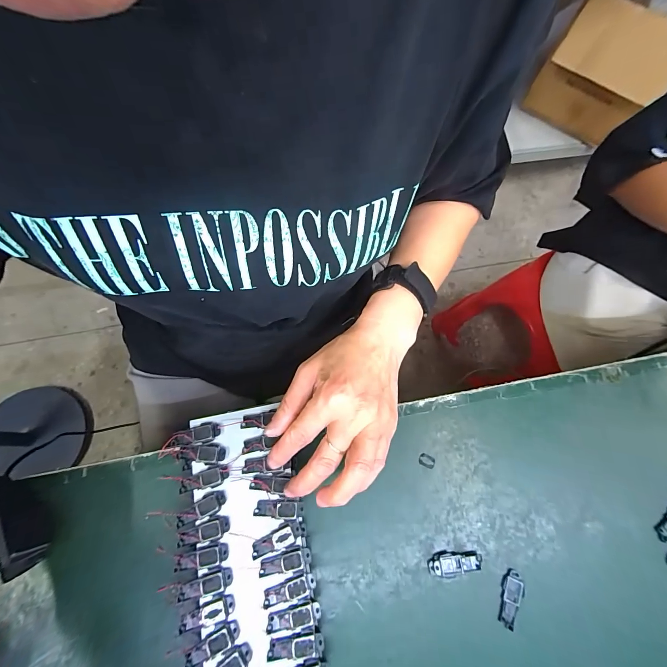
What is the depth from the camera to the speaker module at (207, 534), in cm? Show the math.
Edges: (177, 542), (230, 524)
Physical span parallel to the image plane ≈ 4.4 cm
Span in the image = √((230 - 177)² + (542 - 524)²) = 56 px
Focal length ≈ 320 px
Depth = focal length × physical span / span in the image = 320 × 4.4 / 56 = 25.1 cm
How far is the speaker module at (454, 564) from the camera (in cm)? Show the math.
Edges: (427, 564), (481, 564)
Physical span parallel to the image plane ≈ 4.5 cm
Span in the image = 481 - 427 = 54 px
Depth = focal length × physical span / span in the image = 320 × 4.5 / 54 = 26.7 cm
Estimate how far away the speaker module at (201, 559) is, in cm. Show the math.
Edges: (174, 568), (229, 552)
Physical span parallel to the image plane ≈ 4.4 cm
Span in the image = √((229 - 174)² + (568 - 552)²) = 57 px
Depth = focal length × physical span / span in the image = 320 × 4.4 / 57 = 24.7 cm
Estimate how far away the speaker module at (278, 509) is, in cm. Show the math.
Edges: (254, 508), (302, 510)
Physical span parallel to the image plane ≈ 3.9 cm
Span in the image = √((302 - 254)² + (510 - 508)²) = 48 px
Depth = focal length × physical span / span in the image = 320 × 3.9 / 48 = 26.0 cm
